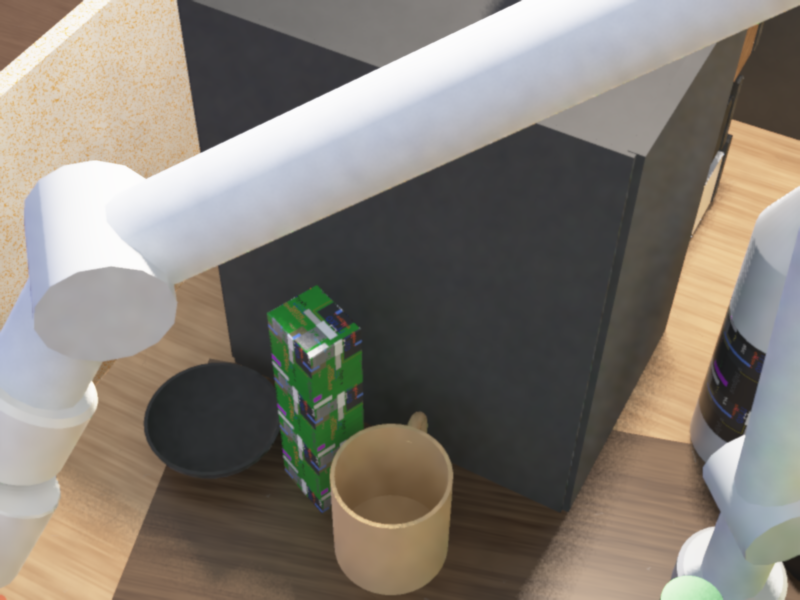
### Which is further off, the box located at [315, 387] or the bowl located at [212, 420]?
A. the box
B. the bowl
B. the bowl

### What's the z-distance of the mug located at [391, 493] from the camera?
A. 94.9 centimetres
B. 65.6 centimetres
A. 94.9 centimetres

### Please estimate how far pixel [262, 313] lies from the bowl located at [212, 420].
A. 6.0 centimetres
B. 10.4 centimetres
B. 10.4 centimetres

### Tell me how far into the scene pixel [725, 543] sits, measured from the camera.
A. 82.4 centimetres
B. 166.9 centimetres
A. 82.4 centimetres

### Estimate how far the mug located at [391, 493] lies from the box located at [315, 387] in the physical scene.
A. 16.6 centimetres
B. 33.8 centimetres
A. 16.6 centimetres

